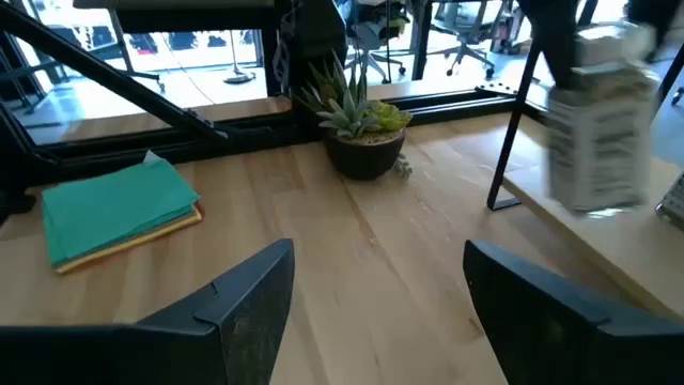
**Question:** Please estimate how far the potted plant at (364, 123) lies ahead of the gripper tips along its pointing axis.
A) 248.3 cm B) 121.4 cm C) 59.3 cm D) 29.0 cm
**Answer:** D

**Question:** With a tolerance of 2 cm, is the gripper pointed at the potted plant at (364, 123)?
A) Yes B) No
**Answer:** A

